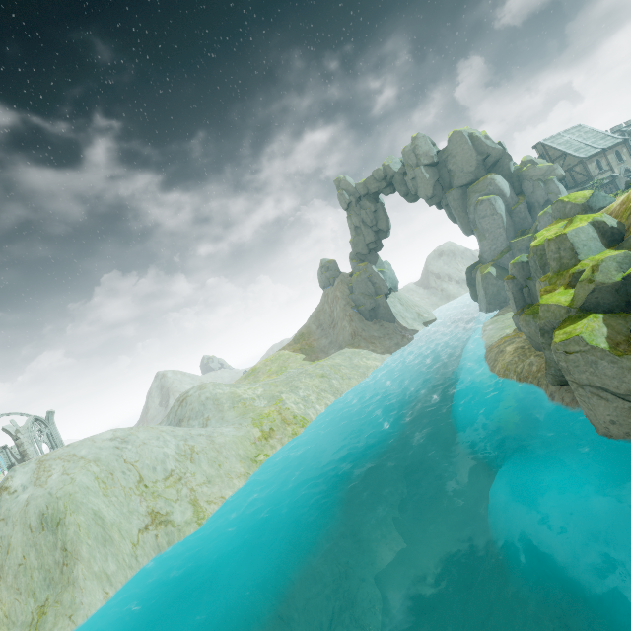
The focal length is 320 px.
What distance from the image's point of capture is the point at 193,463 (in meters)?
25.0

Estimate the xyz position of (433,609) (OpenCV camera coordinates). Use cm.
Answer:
(615, 1536, 1647)

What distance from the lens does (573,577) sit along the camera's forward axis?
458 inches

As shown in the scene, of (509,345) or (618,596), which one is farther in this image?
(509,345)

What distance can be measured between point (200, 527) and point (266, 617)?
6786 millimetres

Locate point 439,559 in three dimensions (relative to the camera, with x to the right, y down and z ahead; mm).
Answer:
(8193, 16158, 20891)

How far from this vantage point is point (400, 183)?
50719mm

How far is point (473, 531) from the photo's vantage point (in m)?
21.8

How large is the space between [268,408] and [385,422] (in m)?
12.0

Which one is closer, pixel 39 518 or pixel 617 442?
pixel 617 442

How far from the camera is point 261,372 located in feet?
164

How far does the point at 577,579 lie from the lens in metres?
11.5

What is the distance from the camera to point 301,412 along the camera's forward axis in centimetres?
3275

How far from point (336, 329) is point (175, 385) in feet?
148

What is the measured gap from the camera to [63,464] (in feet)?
70.0

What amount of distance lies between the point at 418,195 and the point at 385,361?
87.0 ft

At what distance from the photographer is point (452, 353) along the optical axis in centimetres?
4797

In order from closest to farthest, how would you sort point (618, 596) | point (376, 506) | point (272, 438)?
point (618, 596)
point (376, 506)
point (272, 438)

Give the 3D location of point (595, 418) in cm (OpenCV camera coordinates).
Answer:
(1100, 404, 1238)

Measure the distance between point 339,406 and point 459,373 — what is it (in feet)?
45.1

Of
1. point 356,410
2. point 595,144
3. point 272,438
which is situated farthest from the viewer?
point 595,144

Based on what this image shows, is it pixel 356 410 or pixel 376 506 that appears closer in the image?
pixel 376 506

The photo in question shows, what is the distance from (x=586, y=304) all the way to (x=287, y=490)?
22043 millimetres
